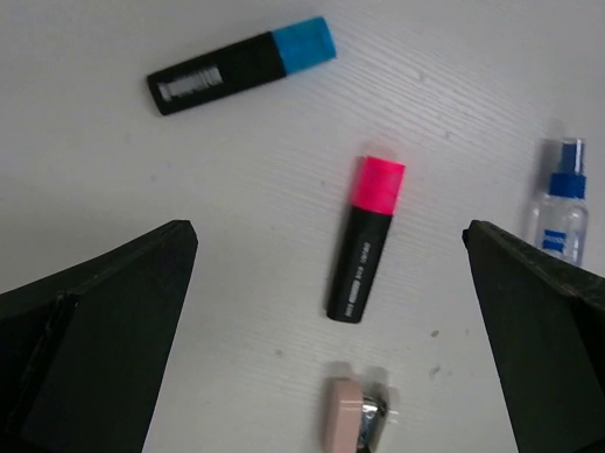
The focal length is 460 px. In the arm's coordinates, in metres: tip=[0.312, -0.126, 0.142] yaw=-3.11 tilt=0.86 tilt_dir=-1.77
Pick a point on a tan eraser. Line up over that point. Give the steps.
Tan eraser: at (346, 405)
Where the gripper would land: (283, 195)
Gap right in the image ≈ 0.034 m
Gap up in the image ≈ -0.129 m
Image right, in the arm's axes = (cos(yaw), sin(yaw)) = (cos(-3.11), sin(-3.11)) = (-1.000, -0.032)
Image up, in the arm's axes = (-sin(yaw), cos(yaw)) = (0.032, -1.000)
Move = gap right × image right + gap up × image up = 0.034 × (-1.000, -0.032) + (-0.129) × (0.032, -1.000) = (-0.038, 0.128) m
Goal = tip + move = (0.312, -0.126) + (-0.038, 0.128) = (0.274, 0.002) m
Length of the move = √((-0.038)² + 0.128²) = 0.134 m
Lined up before moving (within 0.02 m)? 0.134 ≥ 0.02, so no
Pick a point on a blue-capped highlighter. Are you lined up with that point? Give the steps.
Blue-capped highlighter: at (260, 59)
Where the gripper would land: (283, 195)
Gap right in the image ≈ -0.014 m
Gap up in the image ≈ 0.077 m
Image right, in the arm's axes = (cos(yaw), sin(yaw)) = (cos(-3.11), sin(-3.11)) = (-1.000, -0.032)
Image up, in the arm's axes = (-sin(yaw), cos(yaw)) = (0.032, -1.000)
Move = gap right × image right + gap up × image up = -0.014 × (-1.000, -0.032) + 0.077 × (0.032, -1.000) = (0.016, -0.077) m
Goal = tip + move = (0.312, -0.126) + (0.016, -0.077) = (0.328, -0.203) m
Length of the move = √(0.016² + (-0.077)²) = 0.079 m
Lined up (within 0.02 m)? 0.079 ≥ 0.02, so no
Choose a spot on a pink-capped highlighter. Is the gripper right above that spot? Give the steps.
Pink-capped highlighter: at (380, 176)
Where the gripper would land: (283, 195)
Gap right in the image ≈ 0.056 m
Gap up in the image ≈ 0.011 m
Image right, in the arm's axes = (cos(yaw), sin(yaw)) = (cos(-3.11), sin(-3.11)) = (-1.000, -0.032)
Image up, in the arm's axes = (-sin(yaw), cos(yaw)) = (0.032, -1.000)
Move = gap right × image right + gap up × image up = 0.056 × (-1.000, -0.032) + 0.011 × (0.032, -1.000) = (-0.056, -0.013) m
Goal = tip + move = (0.312, -0.126) + (-0.056, -0.013) = (0.256, -0.139) m
Length of the move = √((-0.056)² + (-0.013)²) = 0.057 m
Lined up (within 0.02 m)? 0.057 ≥ 0.02, so no
